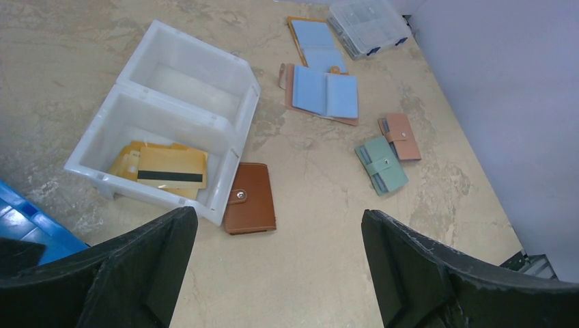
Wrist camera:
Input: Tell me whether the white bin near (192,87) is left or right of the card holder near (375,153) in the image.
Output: left
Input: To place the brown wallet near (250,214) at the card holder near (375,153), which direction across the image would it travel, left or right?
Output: right
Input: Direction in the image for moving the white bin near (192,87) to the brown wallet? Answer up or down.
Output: down
